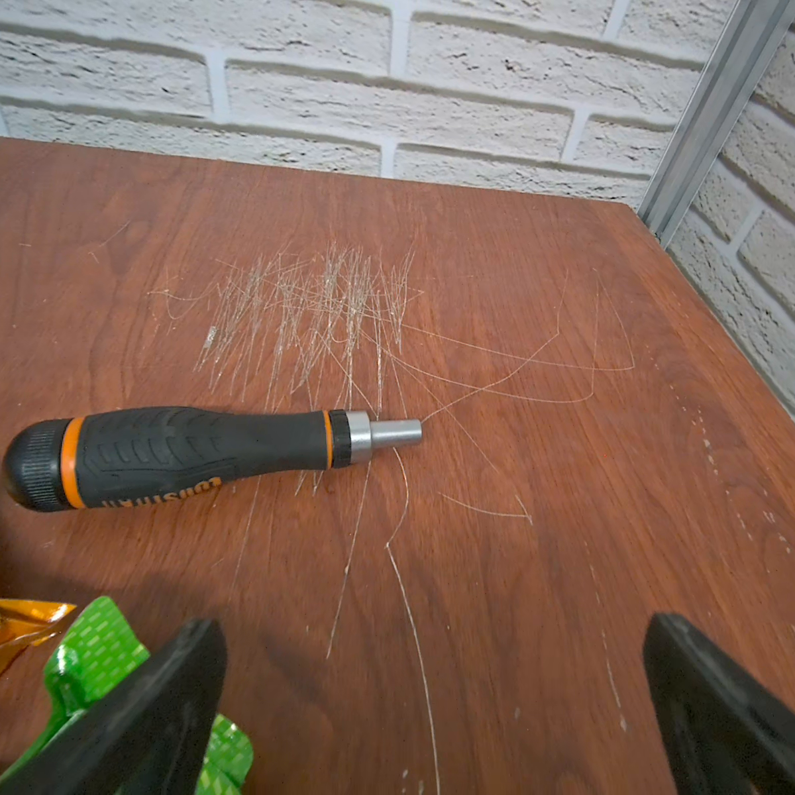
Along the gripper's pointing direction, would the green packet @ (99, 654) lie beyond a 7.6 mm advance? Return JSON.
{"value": true}

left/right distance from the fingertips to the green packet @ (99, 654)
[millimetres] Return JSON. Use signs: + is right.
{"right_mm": -98}

